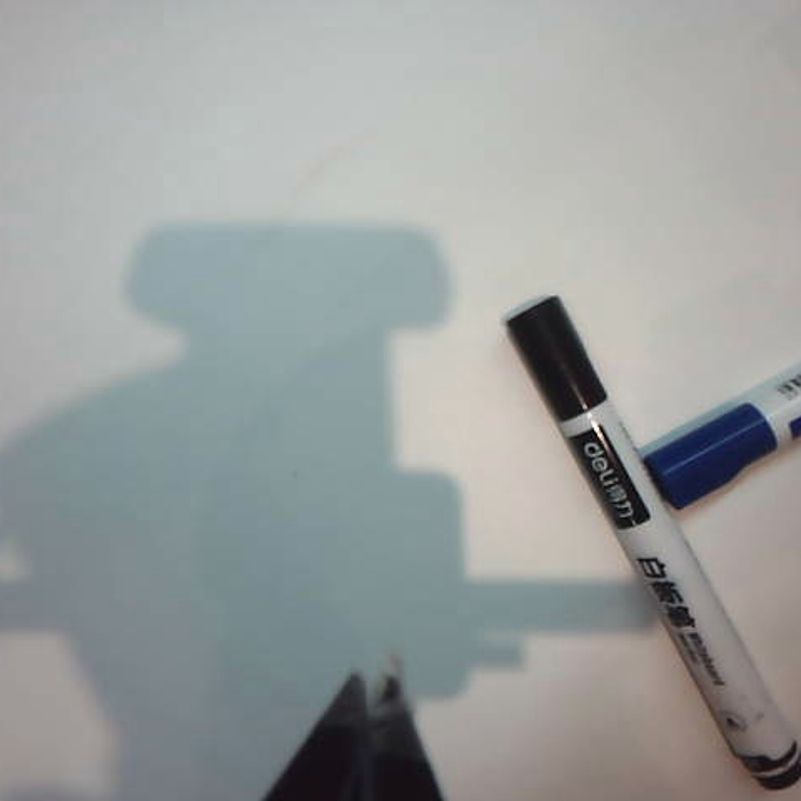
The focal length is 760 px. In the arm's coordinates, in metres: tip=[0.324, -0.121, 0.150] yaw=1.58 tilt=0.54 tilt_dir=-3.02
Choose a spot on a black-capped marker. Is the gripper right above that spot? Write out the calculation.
Black-capped marker: at (758, 735)
Where the gripper would land: (438, 549)
Offset right in the image ≈ 0.086 m
Offset up in the image ≈ -0.043 m
Image right, in the arm's axes = (cos(yaw), sin(yaw)) = (cos(1.58), sin(1.58)) = (-0.009, 1.000)
Image up, in the arm's axes = (-sin(yaw), cos(yaw)) = (-1.000, -0.009)
Move = offset right × image right + offset up × image up = 0.086 × (-0.009, 1.000) + (-0.043) × (-1.000, -0.009) = (0.042, 0.086) m
Goal = tip + move = (0.324, -0.121) + (0.042, 0.086) = (0.366, -0.035) m
Length of the move = √(0.042² + 0.086²) = 0.096 m
Lined up (within 0.02 m)? 0.096 ≥ 0.02, so no
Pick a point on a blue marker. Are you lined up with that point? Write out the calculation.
Blue marker: at (703, 454)
Where the gripper would land: (438, 549)
Offset right in the image ≈ 0.069 m
Offset up in the image ≈ 0.029 m
Image right, in the arm's axes = (cos(yaw), sin(yaw)) = (cos(1.58), sin(1.58)) = (-0.009, 1.000)
Image up, in the arm's axes = (-sin(yaw), cos(yaw)) = (-1.000, -0.009)
Move = offset right × image right + offset up × image up = 0.069 × (-0.009, 1.000) + 0.029 × (-1.000, -0.009) = (-0.030, 0.069) m
Goal = tip + move = (0.324, -0.121) + (-0.030, 0.069) = (0.294, -0.052) m
Length of the move = √((-0.030)² + 0.069²) = 0.075 m
Lined up (within 0.02 m)? 0.075 ≥ 0.02, so no
